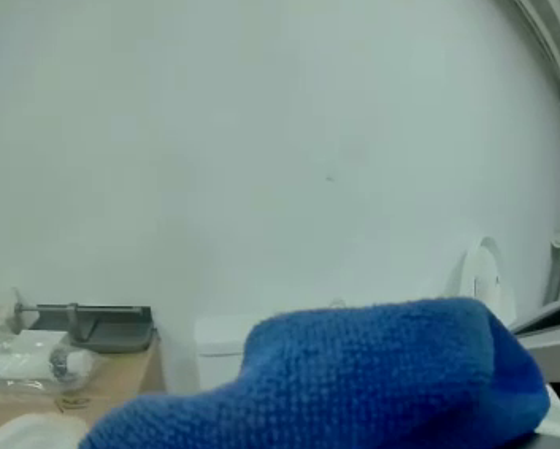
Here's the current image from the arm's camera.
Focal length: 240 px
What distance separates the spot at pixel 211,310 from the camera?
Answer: 57.0 cm
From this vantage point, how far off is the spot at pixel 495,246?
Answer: 76.9 cm
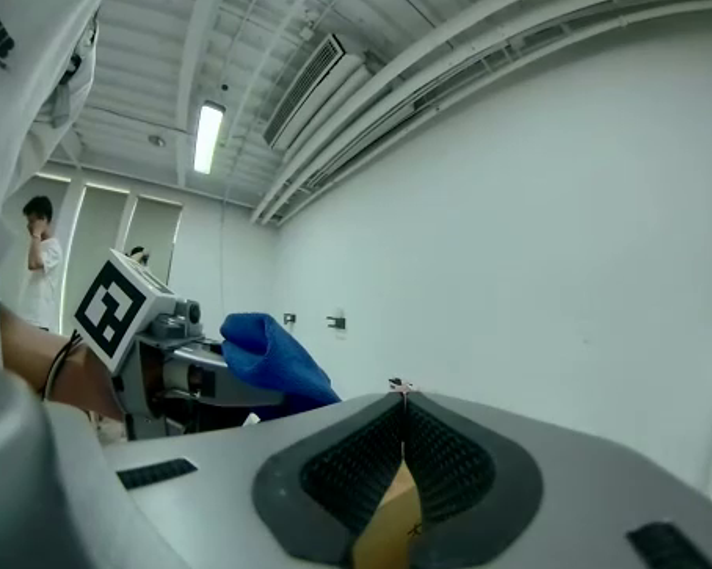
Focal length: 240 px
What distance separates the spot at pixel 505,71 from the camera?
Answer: 88.1 cm
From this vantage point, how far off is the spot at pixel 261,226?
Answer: 411.3 cm
